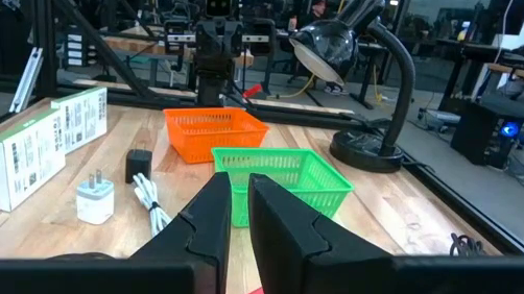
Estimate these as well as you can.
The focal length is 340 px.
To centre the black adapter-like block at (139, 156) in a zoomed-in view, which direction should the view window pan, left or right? left
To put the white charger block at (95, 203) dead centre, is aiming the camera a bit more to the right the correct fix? no
